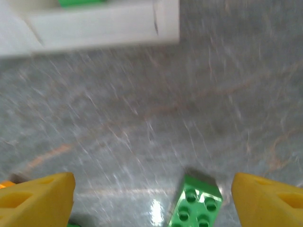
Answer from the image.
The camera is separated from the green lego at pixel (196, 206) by 15 centimeters.
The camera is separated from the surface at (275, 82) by 15 centimeters.
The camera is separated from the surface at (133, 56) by 17 centimeters.
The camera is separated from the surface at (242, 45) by 15 centimeters.
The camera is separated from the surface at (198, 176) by 16 centimeters.
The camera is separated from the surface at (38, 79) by 18 centimeters.
